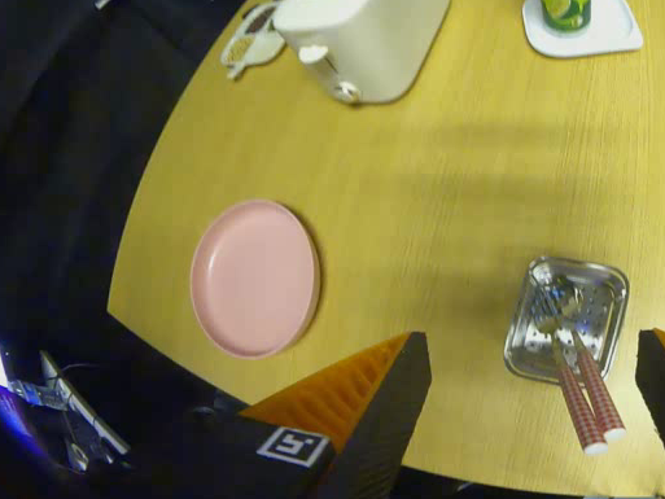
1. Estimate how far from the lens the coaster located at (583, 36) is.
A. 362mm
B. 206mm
A
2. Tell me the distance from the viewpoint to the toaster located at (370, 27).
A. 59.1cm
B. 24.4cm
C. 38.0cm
C
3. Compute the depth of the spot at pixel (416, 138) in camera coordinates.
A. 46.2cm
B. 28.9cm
A
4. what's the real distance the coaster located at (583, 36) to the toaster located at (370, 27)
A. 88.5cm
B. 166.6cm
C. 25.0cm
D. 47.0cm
C
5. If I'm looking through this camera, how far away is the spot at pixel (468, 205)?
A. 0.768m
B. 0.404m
B
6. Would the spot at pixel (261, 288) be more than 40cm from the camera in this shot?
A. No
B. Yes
B
